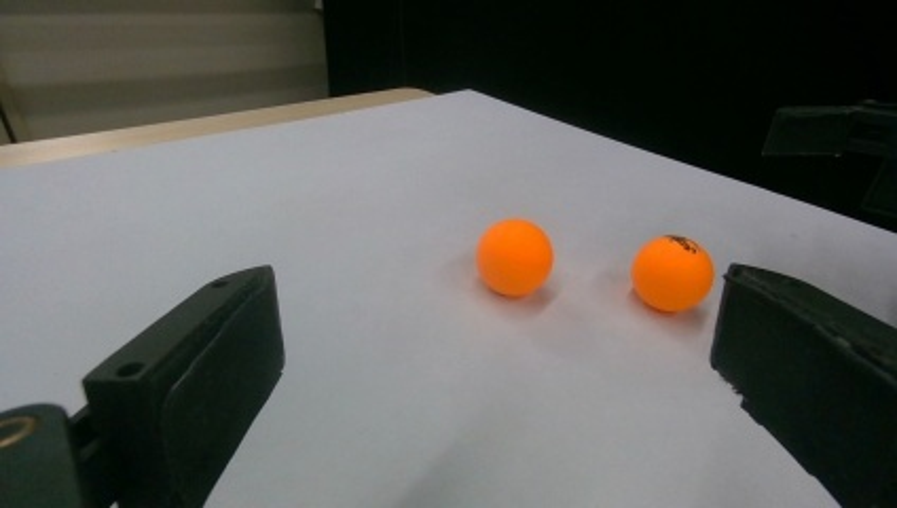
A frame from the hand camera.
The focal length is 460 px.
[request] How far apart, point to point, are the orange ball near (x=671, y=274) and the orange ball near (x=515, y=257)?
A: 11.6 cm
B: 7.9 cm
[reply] B
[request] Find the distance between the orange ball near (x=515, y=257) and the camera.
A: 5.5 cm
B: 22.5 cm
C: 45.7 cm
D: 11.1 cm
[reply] B
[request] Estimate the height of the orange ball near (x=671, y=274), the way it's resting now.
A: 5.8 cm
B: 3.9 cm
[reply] B
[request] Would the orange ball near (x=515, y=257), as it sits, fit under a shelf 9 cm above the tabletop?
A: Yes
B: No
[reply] A
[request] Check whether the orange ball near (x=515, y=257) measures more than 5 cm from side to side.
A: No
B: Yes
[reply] A
